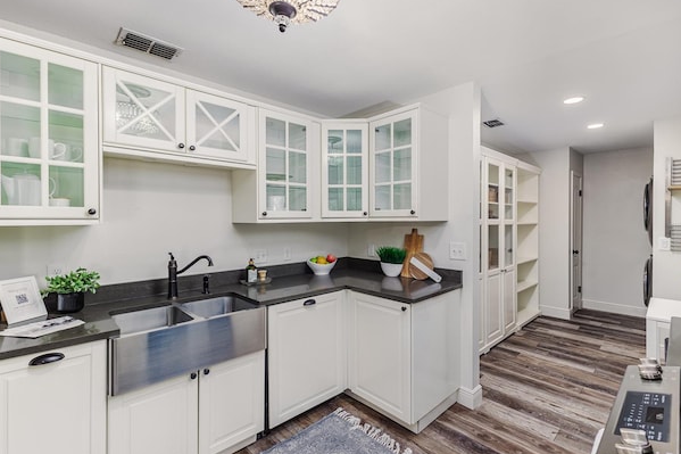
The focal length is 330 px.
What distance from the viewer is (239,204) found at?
100 inches

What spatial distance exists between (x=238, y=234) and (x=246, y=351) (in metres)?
1.00

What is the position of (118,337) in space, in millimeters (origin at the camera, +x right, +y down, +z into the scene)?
(-1031, 514, 1551)

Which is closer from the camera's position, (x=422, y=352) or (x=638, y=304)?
(x=422, y=352)

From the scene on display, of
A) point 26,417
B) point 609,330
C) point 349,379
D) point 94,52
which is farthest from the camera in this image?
point 609,330

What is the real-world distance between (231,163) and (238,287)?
90 centimetres

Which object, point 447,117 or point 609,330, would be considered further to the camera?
point 609,330

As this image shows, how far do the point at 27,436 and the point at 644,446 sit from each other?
79.4 inches

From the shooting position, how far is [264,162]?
2.38 metres

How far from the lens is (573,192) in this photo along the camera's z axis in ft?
15.1

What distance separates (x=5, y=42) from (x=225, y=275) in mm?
1700

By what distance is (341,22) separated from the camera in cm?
173

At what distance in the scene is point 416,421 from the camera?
2.14 metres

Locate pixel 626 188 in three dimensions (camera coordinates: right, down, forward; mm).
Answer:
(4038, -543, 4576)

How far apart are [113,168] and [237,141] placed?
0.76 m

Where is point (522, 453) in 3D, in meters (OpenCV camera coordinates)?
(1.10, 1.37, 1.97)

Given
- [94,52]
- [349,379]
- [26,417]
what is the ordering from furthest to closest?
[349,379] > [94,52] > [26,417]

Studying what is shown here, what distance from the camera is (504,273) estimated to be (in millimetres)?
3716

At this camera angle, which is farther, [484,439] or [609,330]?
[609,330]

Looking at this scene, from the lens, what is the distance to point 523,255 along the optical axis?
474cm

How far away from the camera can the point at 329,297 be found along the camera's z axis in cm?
238

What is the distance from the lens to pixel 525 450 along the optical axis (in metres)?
2.00

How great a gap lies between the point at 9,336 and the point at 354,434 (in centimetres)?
187
